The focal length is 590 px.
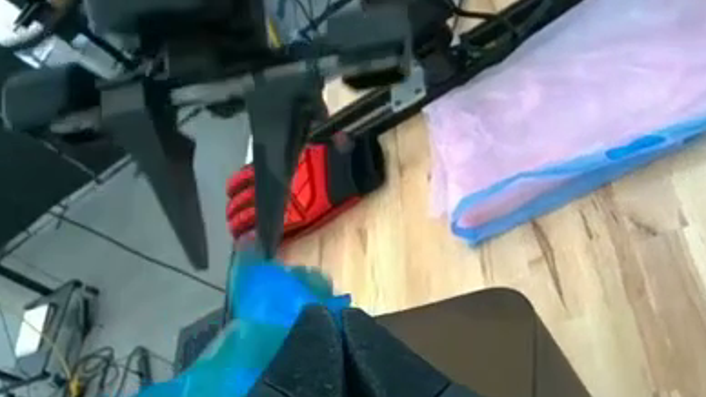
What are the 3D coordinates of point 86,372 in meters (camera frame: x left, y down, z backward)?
(1.300, 0.846, -2.699)

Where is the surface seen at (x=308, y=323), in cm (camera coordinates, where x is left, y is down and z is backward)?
(0.7, 2.0, -9.5)

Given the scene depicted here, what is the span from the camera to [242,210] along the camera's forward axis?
2.705 feet

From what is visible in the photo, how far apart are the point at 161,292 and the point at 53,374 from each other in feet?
2.43

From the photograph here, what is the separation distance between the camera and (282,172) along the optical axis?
25.8 centimetres

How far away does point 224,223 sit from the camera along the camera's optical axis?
258.8cm

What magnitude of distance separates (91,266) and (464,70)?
3.11 m

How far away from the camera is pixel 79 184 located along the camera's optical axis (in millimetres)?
3576

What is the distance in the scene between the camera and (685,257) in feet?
1.59

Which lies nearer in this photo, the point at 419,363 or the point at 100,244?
the point at 419,363

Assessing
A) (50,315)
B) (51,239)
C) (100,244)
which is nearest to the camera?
(50,315)

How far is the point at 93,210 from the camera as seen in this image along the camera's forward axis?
3789 mm

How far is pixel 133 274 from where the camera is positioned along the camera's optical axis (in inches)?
115.15

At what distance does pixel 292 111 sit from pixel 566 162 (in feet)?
1.26

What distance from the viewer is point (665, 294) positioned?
1.573 feet

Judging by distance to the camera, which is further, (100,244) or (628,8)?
(100,244)

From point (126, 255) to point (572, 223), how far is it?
292.0 cm

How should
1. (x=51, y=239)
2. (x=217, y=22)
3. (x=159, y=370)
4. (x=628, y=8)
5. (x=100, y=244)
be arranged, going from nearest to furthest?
1. (x=217, y=22)
2. (x=628, y=8)
3. (x=159, y=370)
4. (x=100, y=244)
5. (x=51, y=239)

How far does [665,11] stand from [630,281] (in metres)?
0.26

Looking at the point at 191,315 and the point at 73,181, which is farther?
the point at 73,181

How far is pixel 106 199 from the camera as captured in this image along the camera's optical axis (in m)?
3.73

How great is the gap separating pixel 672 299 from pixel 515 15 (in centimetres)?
39.7

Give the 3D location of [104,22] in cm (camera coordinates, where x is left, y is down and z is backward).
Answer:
(9.3, -6.5, -21.4)
